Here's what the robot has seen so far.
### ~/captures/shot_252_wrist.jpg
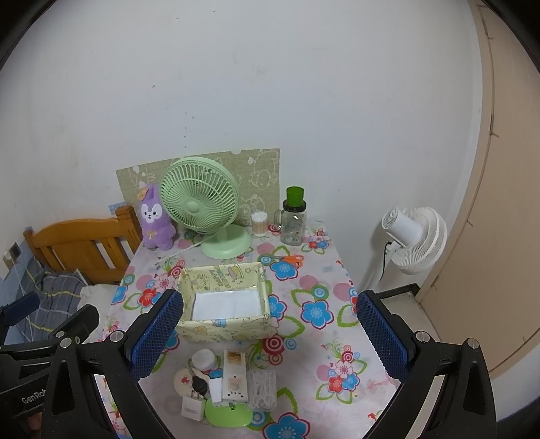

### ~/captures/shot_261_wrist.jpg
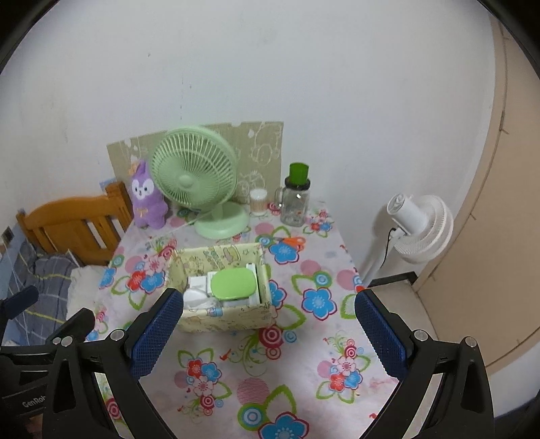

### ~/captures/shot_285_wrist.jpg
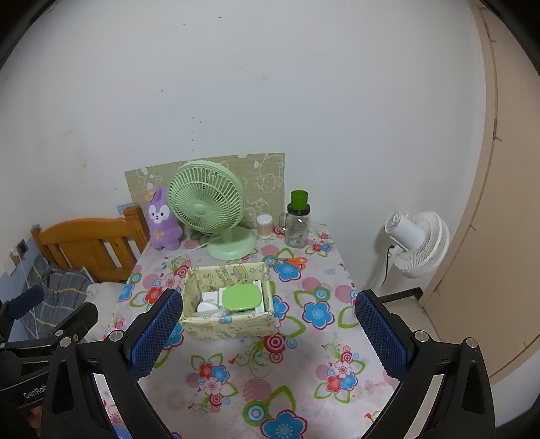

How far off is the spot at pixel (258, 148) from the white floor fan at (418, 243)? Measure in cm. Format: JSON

{"result_cm": 68}

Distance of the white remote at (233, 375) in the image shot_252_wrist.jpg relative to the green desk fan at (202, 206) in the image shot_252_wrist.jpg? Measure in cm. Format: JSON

{"result_cm": 37}

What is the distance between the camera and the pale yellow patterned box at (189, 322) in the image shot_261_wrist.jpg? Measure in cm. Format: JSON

{"result_cm": 33}

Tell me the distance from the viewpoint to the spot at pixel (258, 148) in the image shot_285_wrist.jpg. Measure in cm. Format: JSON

{"result_cm": 65}

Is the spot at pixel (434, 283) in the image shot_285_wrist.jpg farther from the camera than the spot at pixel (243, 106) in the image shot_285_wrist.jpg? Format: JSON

{"result": true}

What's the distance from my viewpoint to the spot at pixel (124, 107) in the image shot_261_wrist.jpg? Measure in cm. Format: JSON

{"result_cm": 43}

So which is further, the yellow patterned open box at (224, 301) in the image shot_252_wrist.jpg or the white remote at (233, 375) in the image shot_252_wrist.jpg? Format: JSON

{"result": "yellow patterned open box"}

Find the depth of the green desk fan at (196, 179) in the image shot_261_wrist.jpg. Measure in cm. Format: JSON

{"result_cm": 41}

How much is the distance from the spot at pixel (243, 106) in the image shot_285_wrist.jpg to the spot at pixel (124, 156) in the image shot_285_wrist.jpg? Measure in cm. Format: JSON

{"result_cm": 46}

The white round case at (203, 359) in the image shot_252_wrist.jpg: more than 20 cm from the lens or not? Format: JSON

{"result": true}

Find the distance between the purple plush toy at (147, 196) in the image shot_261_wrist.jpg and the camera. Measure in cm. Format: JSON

{"result_cm": 55}

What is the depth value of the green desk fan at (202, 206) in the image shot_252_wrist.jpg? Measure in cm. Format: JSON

{"result_cm": 48}

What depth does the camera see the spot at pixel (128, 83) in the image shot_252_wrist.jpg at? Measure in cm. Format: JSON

{"result_cm": 45}

